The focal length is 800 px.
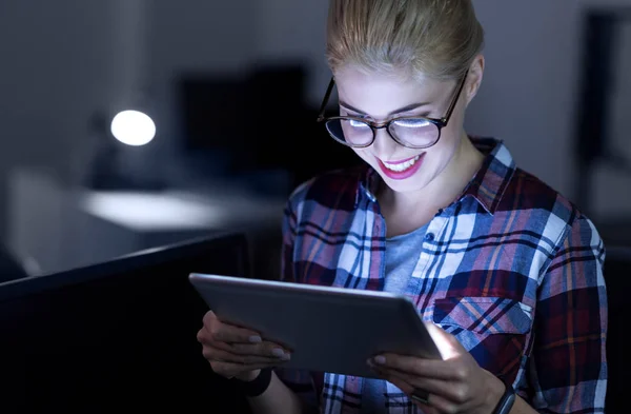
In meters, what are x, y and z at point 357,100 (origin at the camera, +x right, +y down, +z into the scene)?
(0.06, -0.16, 1.25)

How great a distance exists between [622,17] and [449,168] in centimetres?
120

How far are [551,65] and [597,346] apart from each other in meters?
1.25

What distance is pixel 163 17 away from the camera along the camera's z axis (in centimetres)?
265

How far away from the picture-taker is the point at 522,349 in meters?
1.29

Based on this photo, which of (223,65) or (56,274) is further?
(223,65)

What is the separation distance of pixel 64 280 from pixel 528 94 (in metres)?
1.58

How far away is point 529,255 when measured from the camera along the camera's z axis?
4.24 ft

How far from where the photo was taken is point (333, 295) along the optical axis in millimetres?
972

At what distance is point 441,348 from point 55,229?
1746mm

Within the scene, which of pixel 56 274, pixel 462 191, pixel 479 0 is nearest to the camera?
pixel 56 274

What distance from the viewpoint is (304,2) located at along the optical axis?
2445 millimetres

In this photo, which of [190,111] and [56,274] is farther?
[190,111]

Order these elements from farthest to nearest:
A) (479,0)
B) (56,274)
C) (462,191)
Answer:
(479,0)
(462,191)
(56,274)

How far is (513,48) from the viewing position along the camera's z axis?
7.50ft

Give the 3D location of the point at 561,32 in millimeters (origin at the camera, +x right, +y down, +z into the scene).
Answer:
(708, -503, 2318)

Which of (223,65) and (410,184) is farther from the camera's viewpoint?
(223,65)

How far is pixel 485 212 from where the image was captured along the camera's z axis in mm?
1351

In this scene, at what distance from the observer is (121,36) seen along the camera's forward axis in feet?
8.68

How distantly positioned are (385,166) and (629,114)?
4.30 ft

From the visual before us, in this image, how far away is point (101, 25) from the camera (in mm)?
2629

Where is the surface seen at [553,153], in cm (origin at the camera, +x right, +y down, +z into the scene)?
(70, -16, 236)

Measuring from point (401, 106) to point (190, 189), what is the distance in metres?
1.57
